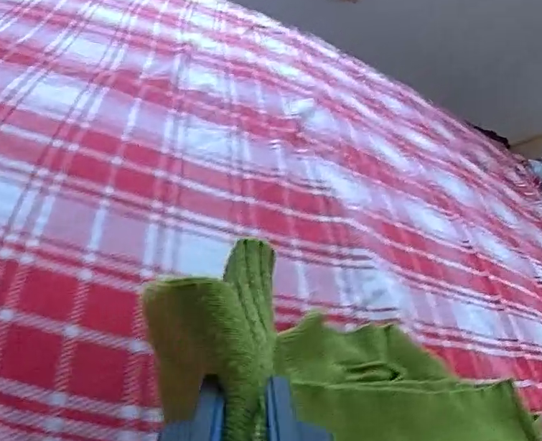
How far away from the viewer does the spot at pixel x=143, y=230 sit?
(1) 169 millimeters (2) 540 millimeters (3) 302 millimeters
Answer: 3
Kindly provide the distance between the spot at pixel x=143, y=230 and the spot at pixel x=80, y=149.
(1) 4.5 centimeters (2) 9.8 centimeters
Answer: 2
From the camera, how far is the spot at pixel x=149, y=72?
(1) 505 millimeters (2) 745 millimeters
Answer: 1
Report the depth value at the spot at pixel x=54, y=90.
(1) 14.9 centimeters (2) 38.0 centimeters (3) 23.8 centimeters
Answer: 2
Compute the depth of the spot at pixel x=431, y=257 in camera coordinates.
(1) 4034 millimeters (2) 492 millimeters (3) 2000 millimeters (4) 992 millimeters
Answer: 2
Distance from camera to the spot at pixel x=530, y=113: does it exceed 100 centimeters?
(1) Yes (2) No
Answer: 1
